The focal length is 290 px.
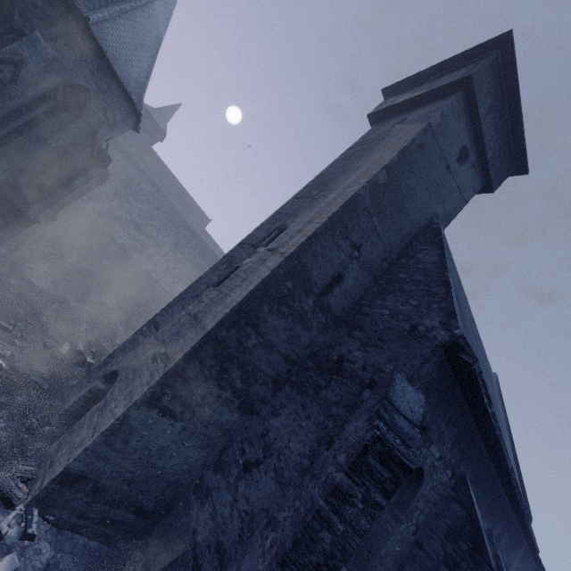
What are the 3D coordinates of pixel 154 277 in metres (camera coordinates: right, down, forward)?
(-10.84, -0.70, 23.67)

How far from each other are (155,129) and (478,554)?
44.7 metres

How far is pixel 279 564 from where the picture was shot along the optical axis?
11.5 feet

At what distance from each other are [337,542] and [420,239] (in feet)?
24.0

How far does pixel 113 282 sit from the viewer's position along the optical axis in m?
22.4

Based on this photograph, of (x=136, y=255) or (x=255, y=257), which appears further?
(x=136, y=255)

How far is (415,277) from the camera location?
725 centimetres

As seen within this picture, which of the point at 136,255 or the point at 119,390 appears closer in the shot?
the point at 119,390

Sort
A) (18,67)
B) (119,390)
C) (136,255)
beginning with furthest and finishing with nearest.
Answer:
(136,255) > (18,67) > (119,390)

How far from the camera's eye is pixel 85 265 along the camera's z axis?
19766mm

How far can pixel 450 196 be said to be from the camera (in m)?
8.78

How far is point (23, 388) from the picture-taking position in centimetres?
650

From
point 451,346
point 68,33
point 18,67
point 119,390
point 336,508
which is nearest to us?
point 336,508

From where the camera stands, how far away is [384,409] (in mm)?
4410

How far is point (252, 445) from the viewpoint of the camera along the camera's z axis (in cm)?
616

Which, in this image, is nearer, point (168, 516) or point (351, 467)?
point (351, 467)

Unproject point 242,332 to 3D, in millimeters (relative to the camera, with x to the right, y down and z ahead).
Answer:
(-925, 1001, 6102)

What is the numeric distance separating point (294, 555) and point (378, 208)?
275 inches

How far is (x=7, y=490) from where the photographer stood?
463 centimetres

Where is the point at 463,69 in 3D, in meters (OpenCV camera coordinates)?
(5.33, -6.48, 8.55)

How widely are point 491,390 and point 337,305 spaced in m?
9.89

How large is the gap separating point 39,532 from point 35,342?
5454 mm

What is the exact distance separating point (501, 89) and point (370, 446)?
10.9 meters
